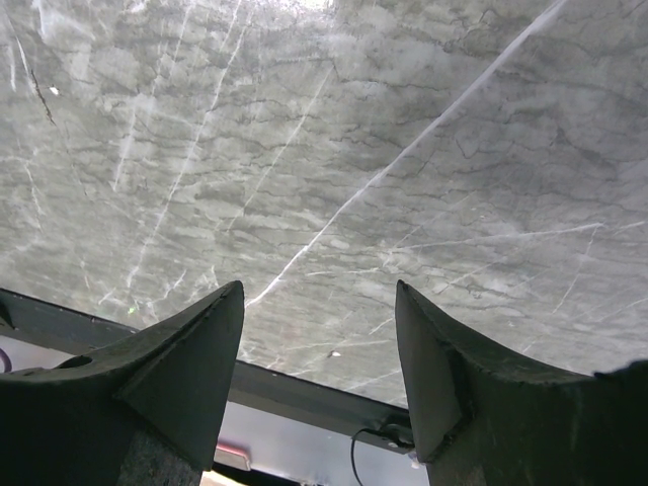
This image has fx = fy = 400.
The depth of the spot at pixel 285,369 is 36.3 cm.
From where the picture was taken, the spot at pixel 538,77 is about 12.8 cm away.
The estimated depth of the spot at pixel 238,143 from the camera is 17.8 cm.
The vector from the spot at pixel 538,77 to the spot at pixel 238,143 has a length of 12.0 cm.
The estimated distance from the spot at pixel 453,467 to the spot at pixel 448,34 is 12.0 cm.
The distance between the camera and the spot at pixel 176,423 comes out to 8.7 cm.
